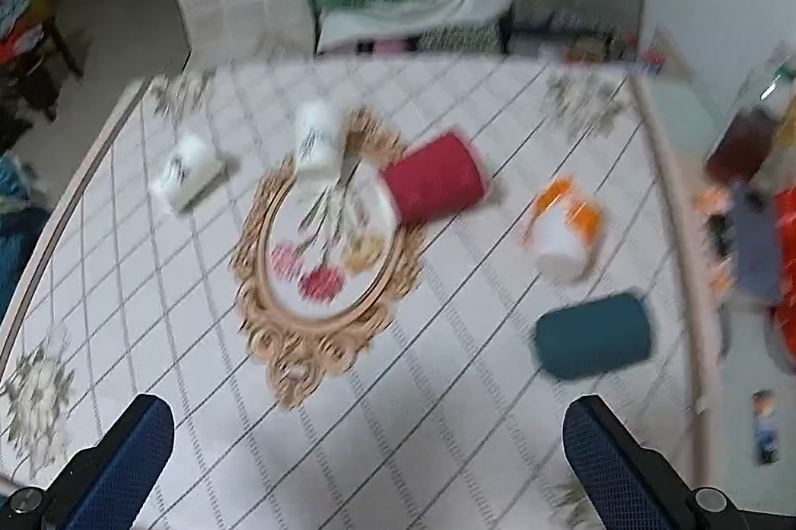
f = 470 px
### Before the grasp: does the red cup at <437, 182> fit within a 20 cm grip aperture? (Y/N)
Y.

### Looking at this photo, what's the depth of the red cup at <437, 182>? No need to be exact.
About 0.48 m.

